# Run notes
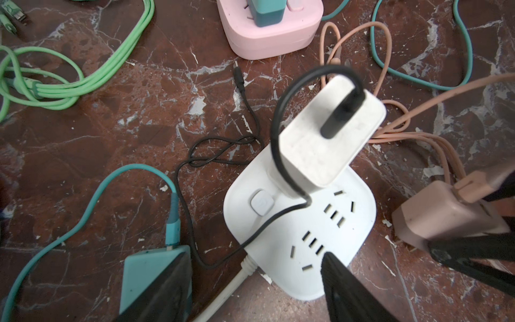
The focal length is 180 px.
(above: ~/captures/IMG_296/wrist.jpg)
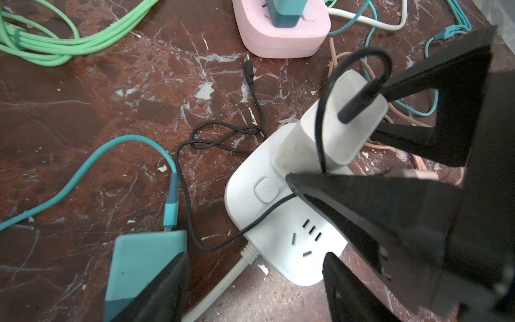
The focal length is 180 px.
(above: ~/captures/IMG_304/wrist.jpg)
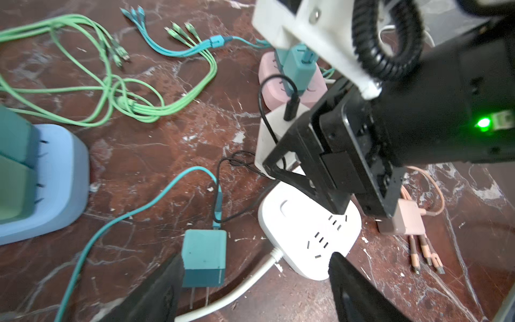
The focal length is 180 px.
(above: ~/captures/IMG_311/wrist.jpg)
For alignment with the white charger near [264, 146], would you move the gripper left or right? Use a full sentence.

Relative to my fingers, the white charger near [264, 146] is on my right.

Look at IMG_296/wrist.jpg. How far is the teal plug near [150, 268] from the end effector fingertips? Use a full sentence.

Distance from the claw tips to the teal plug near [150, 268] is estimated at 8 cm.

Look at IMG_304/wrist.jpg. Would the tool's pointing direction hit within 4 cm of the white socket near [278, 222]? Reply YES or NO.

YES

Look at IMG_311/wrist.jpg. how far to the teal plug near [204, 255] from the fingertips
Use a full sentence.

The distance separating the teal plug near [204, 255] from the fingertips is 9 cm.

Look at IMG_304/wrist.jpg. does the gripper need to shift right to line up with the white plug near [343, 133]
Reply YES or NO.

YES

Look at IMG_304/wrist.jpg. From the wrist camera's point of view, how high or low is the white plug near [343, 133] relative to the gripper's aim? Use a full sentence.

The up/down offset of the white plug near [343, 133] from the tool axis, in the gripper's frame, is 6 cm up.

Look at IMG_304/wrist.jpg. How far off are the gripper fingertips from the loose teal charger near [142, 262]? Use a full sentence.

The loose teal charger near [142, 262] is located 7 cm from the end effector's fingertips.

